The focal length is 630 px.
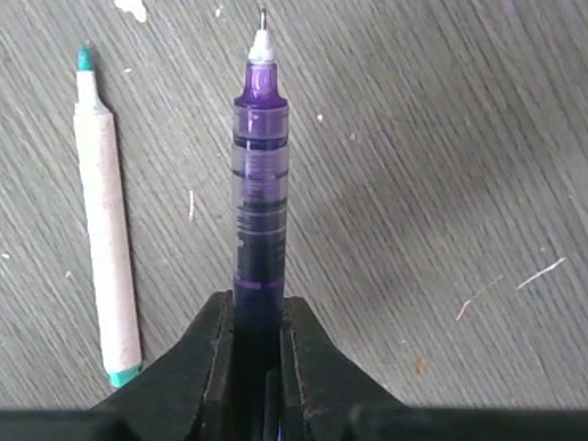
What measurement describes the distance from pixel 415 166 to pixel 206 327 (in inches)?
4.11

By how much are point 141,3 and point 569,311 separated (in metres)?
0.167

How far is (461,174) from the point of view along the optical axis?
19.7cm

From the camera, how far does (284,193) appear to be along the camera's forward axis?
0.111 metres

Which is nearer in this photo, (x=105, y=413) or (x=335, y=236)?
(x=105, y=413)

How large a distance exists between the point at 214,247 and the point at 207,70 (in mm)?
57

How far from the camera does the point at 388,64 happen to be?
19.2 cm

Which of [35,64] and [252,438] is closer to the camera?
[252,438]

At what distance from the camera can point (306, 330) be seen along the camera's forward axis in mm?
116

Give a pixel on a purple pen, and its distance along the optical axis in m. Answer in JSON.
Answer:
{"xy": [262, 163], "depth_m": 0.105}

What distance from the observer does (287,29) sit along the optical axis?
192mm

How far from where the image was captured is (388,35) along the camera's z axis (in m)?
0.190

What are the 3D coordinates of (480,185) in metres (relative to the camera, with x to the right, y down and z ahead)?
(0.058, -0.011, 0.197)

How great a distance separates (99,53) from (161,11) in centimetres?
2.4

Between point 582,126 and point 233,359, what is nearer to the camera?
point 233,359

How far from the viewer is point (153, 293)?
0.214 metres

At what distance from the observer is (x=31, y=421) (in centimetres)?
3.3

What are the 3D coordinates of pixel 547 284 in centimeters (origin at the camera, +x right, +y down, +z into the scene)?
(8.1, 2.0, 20.2)
